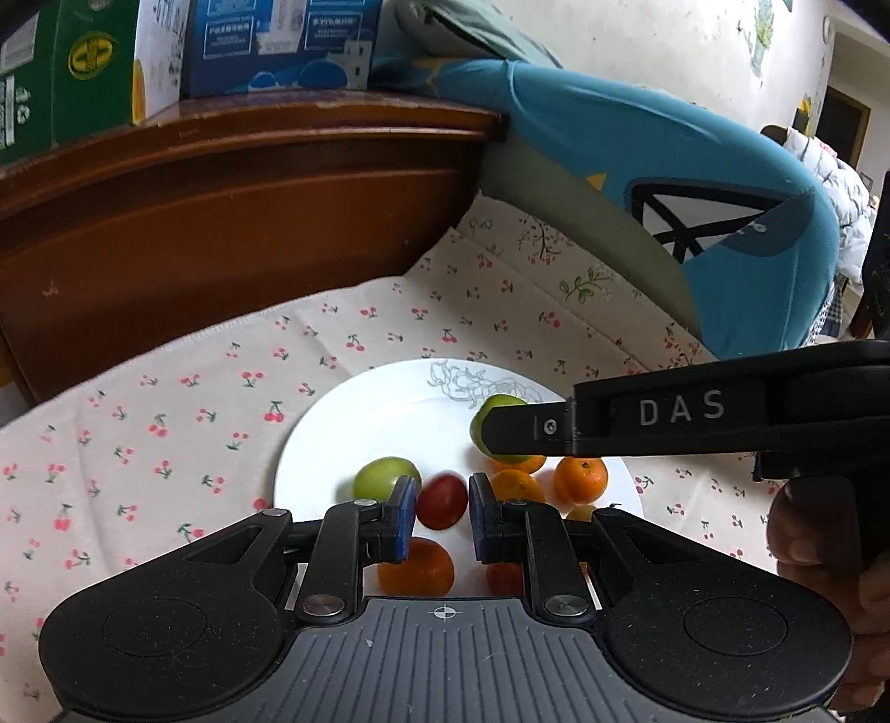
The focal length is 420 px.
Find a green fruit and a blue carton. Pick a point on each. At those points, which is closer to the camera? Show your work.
Green fruit: pixel (375, 480), depth ≈ 19.2 cm
Blue carton: pixel (279, 46), depth ≈ 33.8 cm
Comparison: 19.2 < 33.8
Closer to the camera: green fruit
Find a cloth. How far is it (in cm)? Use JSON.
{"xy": [153, 455], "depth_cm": 19.7}
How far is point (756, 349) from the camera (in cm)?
21.8
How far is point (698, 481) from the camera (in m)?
0.255
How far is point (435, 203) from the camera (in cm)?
36.3
